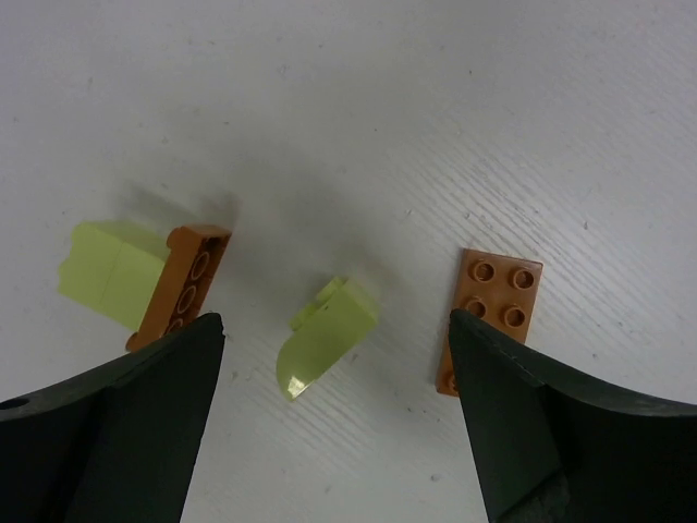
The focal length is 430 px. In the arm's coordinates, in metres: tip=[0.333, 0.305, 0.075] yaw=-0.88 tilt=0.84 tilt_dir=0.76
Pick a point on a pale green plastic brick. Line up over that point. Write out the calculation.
Pale green plastic brick: at (332, 324)
Going straight down, the gripper lands at: (339, 314)
Gap right in the image ≈ -0.002 m
Gap up in the image ≈ -0.004 m
Image right, in the arm's axes = (cos(yaw), sin(yaw)) = (cos(-0.88), sin(-0.88)) = (0.637, -0.771)
Image up, in the arm's axes = (-sin(yaw), cos(yaw)) = (0.771, 0.637)
Move = gap right × image right + gap up × image up = -0.002 × (0.637, -0.771) + (-0.004) × (0.771, 0.637) = (-0.004, -0.001) m
New position = tip + move = (0.333, 0.305) + (-0.004, -0.001) = (0.329, 0.304) m
Length of the move = √((-0.004)² + (-0.001)²) = 0.004 m
Lined up to begin with (within 0.02 m)? 0.004 < 0.02, so yes
